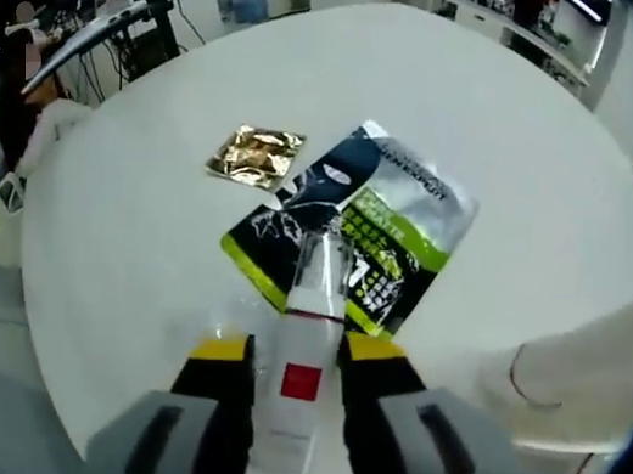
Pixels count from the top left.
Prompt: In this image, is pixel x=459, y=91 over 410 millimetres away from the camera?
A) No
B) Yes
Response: A

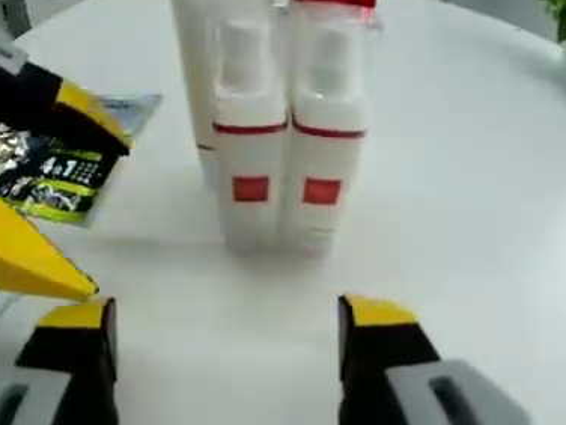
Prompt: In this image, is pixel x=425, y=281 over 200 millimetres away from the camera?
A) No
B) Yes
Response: A

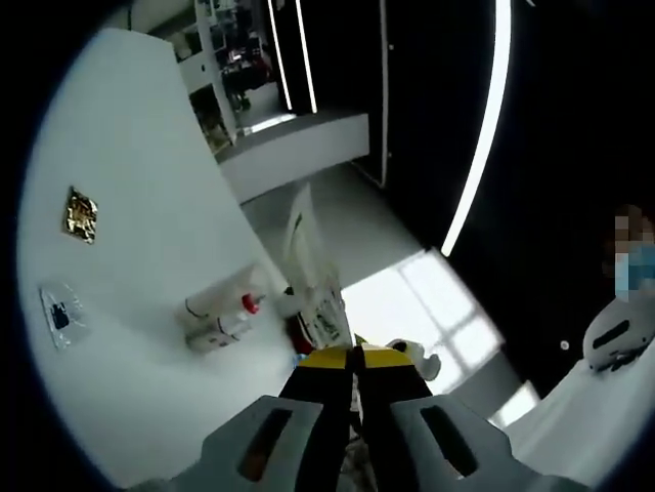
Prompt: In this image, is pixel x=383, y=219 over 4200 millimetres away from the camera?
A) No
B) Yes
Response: A

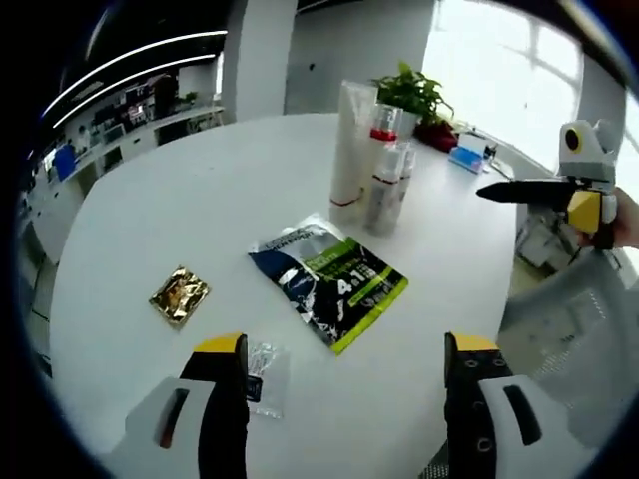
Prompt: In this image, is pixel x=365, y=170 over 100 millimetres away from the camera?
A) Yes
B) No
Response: A

